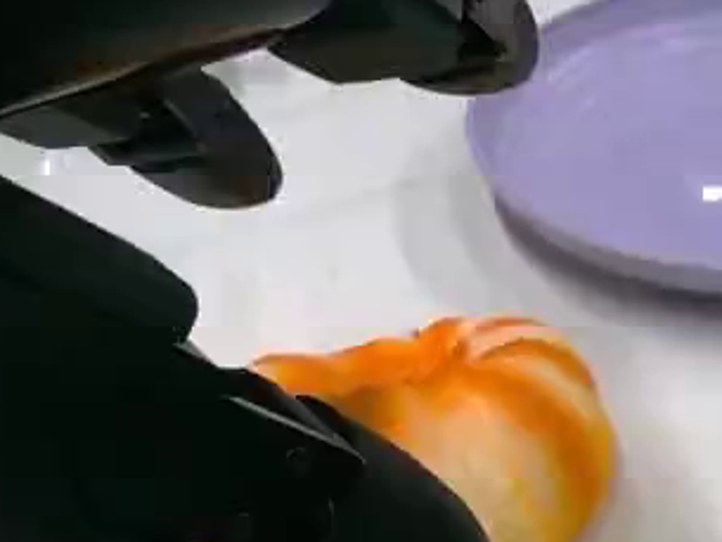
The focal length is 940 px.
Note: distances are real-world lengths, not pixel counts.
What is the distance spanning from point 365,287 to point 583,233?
0.260 ft

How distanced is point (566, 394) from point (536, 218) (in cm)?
10.0

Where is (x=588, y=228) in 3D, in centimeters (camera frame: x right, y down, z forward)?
(7.8, -1.5, 32.0)

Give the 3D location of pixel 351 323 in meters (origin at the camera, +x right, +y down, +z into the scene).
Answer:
(-0.003, 0.017, 0.314)

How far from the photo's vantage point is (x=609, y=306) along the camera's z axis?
0.967ft

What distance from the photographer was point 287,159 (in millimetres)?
407

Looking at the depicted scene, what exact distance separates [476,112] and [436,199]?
37 millimetres

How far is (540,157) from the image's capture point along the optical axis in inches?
14.07

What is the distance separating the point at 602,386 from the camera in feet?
0.89

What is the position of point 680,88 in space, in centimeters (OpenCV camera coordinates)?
(12.8, -7.3, 37.2)

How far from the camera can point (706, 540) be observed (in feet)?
0.74

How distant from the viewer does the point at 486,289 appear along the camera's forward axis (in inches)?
12.33

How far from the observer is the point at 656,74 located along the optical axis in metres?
0.38

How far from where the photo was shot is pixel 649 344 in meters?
0.28

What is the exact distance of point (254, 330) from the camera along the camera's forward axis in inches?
12.64
